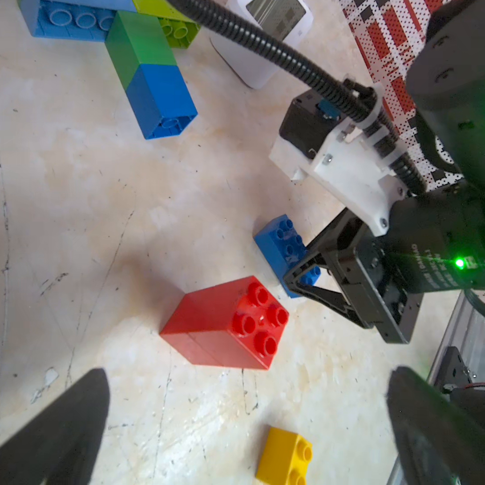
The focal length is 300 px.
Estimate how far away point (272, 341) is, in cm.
15.0
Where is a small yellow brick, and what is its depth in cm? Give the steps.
Position in the image: (286, 458)
Endpoints: (262, 453), (308, 466)
Span in the image = √((308 - 262)² + (466 - 453)²) = 48 px
Actual span ≈ 3.2 cm
Distance = focal length × actual span / span in the image = 300 × 3.2 / 48 = 20.0 cm
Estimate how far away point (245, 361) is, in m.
0.151
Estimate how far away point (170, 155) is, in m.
0.238
